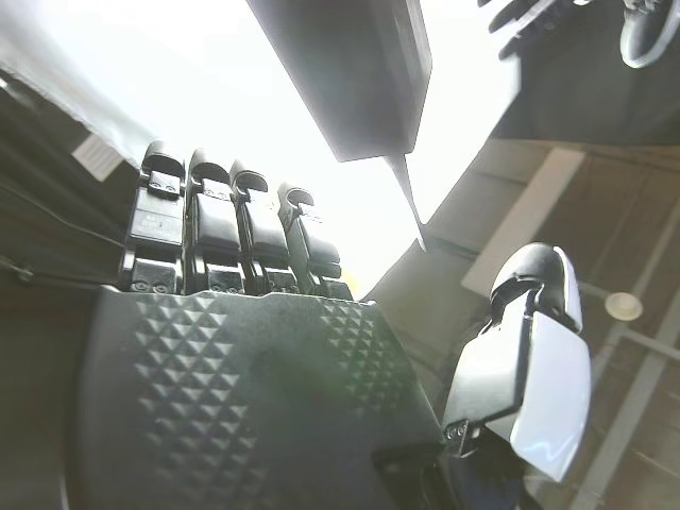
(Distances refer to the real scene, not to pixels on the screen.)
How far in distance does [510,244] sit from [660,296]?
3.406 feet

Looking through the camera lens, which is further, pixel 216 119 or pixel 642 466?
pixel 642 466

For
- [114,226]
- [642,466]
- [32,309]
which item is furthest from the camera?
[642,466]

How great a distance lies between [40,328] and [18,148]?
0.293m

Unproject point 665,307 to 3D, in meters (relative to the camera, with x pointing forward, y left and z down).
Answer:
(2.244, -2.054, 0.176)

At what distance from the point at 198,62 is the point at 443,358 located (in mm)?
2279

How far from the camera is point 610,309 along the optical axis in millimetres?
2054

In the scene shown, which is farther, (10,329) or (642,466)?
(642,466)

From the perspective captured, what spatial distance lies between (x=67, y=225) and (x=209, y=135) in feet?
1.203

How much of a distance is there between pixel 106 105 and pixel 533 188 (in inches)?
105.02

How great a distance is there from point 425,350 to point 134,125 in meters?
2.307

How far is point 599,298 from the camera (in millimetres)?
2169

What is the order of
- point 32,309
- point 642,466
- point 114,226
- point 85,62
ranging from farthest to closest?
point 642,466 → point 114,226 → point 32,309 → point 85,62

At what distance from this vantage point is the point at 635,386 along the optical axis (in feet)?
6.696

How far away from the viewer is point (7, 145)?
1.700 ft

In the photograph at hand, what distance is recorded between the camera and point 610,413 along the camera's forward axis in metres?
2.040

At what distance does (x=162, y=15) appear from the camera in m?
0.362

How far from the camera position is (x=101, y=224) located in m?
0.681

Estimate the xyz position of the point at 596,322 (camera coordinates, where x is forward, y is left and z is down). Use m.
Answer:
(2.135, -1.503, 0.256)

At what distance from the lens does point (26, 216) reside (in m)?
0.543

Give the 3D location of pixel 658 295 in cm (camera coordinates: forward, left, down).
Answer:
(228.8, -204.0, 10.1)

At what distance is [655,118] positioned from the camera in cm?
96.7
